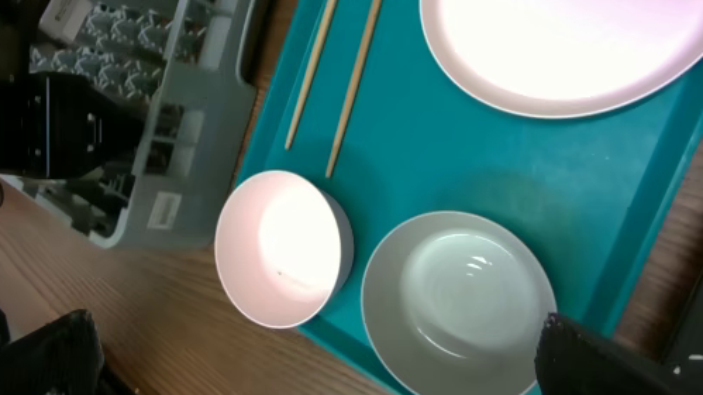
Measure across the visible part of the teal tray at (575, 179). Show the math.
Real size ~ 30.8 cm
Edge pixels: (291, 25), (672, 198)
Apparent size = sqrt((672 - 291)**2 + (198 - 25)**2) = 418 px
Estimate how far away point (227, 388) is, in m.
0.423
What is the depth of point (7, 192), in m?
0.664
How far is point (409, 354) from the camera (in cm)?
31.3
